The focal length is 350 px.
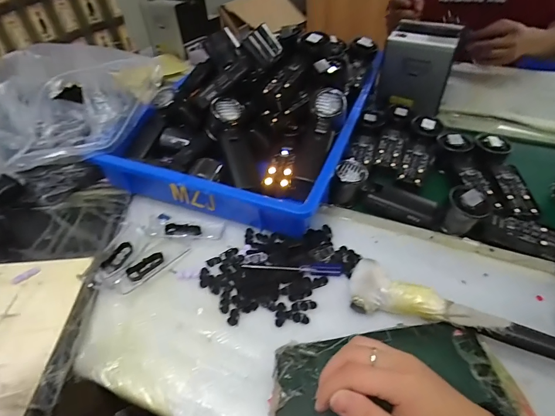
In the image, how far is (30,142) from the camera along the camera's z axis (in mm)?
507

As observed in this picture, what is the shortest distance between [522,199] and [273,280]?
1.259 ft

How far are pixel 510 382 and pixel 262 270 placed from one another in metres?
0.283

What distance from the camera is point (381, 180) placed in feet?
1.799

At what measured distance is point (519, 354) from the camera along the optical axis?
339mm

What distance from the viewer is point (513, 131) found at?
65.6 centimetres

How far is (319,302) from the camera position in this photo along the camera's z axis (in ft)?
1.340

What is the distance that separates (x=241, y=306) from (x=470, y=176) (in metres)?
0.406

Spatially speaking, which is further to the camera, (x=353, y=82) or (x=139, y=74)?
(x=353, y=82)

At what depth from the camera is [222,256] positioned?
18.47 inches

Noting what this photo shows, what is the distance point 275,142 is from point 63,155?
31.5cm

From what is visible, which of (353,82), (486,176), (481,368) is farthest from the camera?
(353,82)

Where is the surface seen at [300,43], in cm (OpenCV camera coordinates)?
(4.0, -28.3, 59.5)

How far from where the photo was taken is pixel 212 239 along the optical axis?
48.6 cm

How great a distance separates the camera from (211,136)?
1.947ft

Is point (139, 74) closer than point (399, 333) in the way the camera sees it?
No

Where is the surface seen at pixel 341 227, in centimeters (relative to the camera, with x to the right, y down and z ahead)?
(9.3, 2.7, 49.4)

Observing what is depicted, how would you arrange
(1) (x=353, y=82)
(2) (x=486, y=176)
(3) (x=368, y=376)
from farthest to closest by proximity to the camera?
1. (1) (x=353, y=82)
2. (2) (x=486, y=176)
3. (3) (x=368, y=376)

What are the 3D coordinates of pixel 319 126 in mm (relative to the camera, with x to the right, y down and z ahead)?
(66, -129, 546)

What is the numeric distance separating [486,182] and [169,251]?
0.478 m

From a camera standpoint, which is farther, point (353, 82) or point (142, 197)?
point (353, 82)

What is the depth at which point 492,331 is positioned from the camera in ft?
1.092

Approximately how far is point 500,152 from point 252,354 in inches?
19.11
